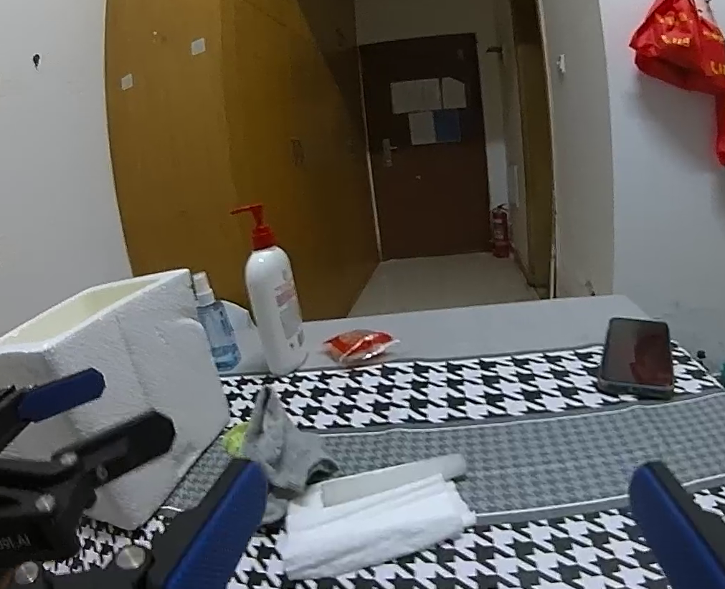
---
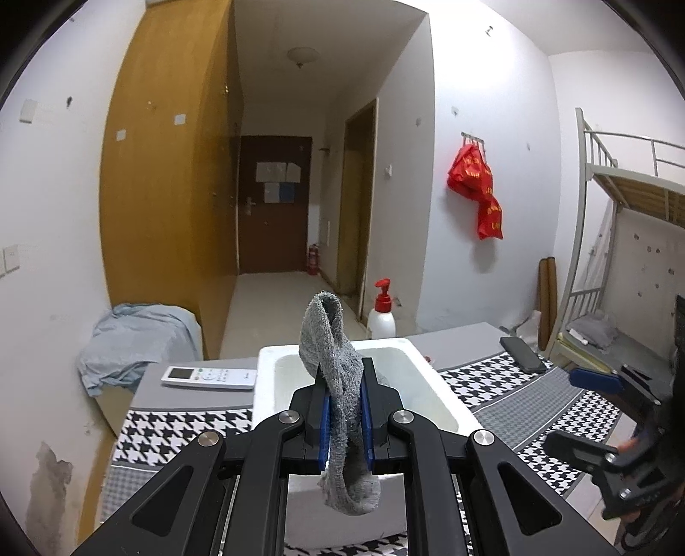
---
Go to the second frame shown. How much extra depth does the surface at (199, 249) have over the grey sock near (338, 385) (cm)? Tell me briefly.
Just about 122.6 cm.
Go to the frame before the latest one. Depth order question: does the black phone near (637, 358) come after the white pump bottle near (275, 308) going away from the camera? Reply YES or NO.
NO.
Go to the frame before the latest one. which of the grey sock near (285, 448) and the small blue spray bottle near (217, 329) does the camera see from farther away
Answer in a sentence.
That would be the small blue spray bottle.
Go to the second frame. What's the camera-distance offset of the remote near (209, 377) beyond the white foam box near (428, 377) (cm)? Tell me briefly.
Just about 18.4 cm.
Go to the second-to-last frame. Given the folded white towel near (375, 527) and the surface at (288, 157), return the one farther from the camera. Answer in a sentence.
The surface at (288, 157) is further away.
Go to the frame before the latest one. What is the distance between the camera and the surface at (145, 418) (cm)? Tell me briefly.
Close to 15.2 cm.
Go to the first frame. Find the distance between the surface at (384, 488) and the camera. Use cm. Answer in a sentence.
The camera is 29.0 cm from the surface at (384, 488).
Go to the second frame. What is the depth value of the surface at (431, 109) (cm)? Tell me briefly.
Close to 119.3 cm.
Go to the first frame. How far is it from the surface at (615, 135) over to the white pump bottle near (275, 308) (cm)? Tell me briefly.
approx 117.0 cm
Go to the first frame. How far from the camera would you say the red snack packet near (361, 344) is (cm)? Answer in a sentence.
The depth is 50.1 cm.
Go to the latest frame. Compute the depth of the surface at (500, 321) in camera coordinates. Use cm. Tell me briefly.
Estimated at 190.5 cm.
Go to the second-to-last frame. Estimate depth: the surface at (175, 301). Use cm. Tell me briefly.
Looks like 37.0 cm.
